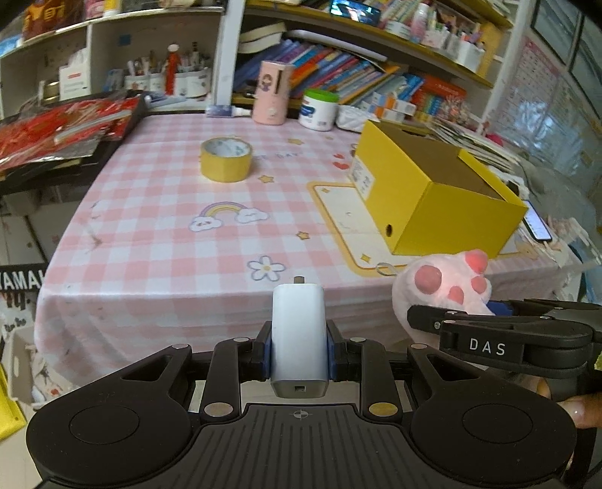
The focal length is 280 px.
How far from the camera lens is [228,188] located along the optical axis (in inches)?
16.15

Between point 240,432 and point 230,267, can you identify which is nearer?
point 240,432

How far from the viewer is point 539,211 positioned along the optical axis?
50.48 inches

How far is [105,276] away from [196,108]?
2.166 feet

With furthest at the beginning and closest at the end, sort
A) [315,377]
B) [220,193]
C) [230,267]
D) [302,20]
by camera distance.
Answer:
1. [302,20]
2. [220,193]
3. [230,267]
4. [315,377]

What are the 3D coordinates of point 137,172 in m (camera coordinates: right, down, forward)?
(-0.280, -0.148, 0.401)

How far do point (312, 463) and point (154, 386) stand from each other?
0.048m

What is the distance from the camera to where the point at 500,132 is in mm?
1236

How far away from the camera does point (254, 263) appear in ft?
1.024

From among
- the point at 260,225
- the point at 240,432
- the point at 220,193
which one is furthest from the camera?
the point at 220,193

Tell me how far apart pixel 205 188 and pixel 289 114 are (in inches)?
18.70

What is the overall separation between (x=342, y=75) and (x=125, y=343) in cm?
89.1

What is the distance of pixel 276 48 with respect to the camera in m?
0.644

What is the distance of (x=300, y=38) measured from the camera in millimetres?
637

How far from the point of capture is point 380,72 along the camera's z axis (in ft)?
2.458

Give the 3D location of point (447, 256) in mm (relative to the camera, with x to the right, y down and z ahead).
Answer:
(117, -3, 205)

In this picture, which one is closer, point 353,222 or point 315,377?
point 315,377

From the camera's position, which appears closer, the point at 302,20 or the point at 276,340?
the point at 276,340

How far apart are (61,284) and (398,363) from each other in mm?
330

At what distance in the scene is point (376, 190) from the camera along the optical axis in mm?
417

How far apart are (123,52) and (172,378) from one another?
43.67 inches

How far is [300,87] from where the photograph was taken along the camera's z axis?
2.435 feet

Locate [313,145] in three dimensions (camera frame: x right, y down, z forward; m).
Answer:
(0.024, -0.258, 0.601)
